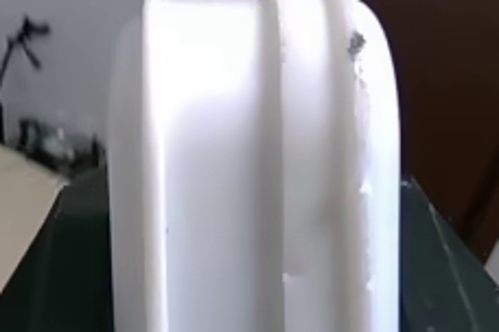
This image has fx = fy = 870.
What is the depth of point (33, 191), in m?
0.851
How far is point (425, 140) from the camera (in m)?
2.436
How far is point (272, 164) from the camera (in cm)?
8.4
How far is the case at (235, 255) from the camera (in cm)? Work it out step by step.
Real span ≈ 2.8 cm
Endpoints: (111, 262), (398, 248)
Apparent span = √((398 - 111)² + (262 - 248)²) = 287 px
Distance from the camera = focal length × real span / apparent span = 870 × 2.8 / 287 = 8.5 cm
